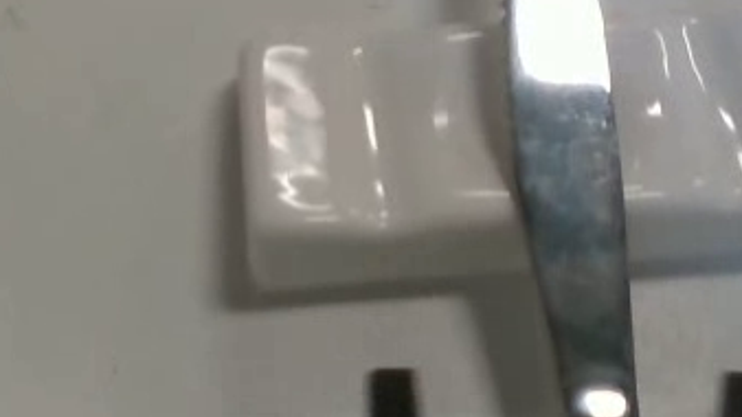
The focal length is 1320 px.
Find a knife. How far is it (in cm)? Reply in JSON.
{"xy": [558, 77], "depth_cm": 22.1}
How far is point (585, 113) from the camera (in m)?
0.219
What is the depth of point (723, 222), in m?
0.221
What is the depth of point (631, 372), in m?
0.211
